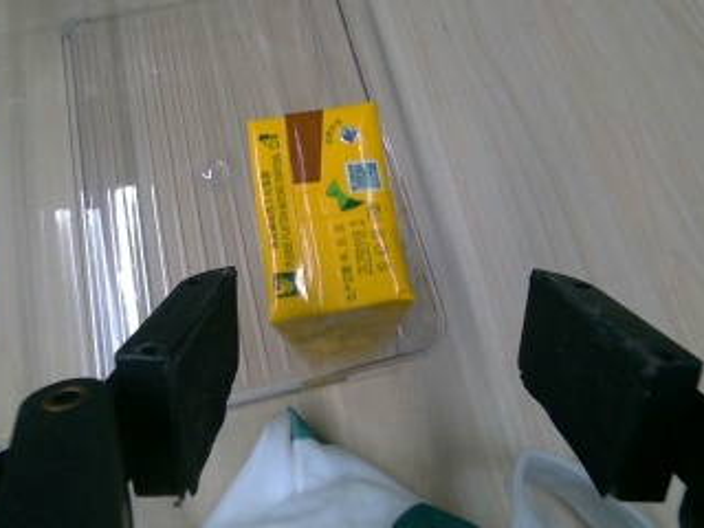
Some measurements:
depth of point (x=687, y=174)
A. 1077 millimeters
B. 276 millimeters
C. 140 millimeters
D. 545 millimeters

B. 276 millimeters

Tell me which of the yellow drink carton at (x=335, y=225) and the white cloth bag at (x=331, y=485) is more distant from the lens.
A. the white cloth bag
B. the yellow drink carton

A. the white cloth bag

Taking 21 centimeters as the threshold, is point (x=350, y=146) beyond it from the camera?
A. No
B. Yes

A. No

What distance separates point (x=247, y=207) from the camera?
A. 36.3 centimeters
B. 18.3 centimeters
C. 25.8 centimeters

C. 25.8 centimeters

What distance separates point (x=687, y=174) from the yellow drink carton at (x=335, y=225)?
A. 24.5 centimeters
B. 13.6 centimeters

A. 24.5 centimeters

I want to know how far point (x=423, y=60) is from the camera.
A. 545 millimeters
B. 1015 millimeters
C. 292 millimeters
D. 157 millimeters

C. 292 millimeters

